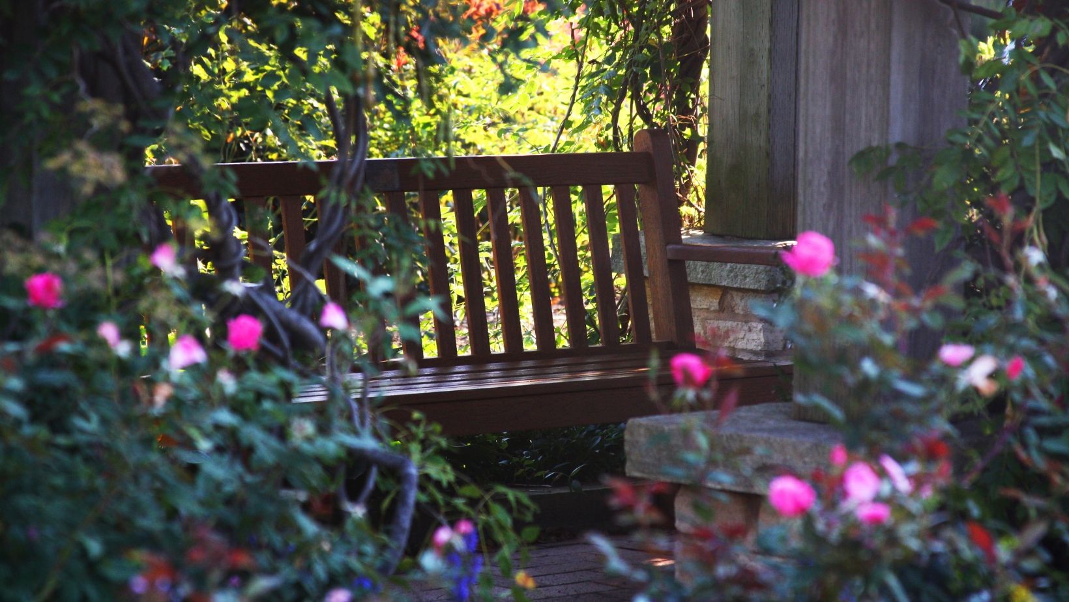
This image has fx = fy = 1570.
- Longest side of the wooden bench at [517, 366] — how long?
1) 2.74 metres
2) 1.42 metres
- 2)
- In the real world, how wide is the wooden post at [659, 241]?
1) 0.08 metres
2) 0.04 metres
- 1)
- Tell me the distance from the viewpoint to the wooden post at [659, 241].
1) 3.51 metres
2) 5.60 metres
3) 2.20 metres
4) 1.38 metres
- 1)
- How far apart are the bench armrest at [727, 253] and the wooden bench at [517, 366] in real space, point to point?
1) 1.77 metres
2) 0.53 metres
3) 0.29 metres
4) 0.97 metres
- 2)
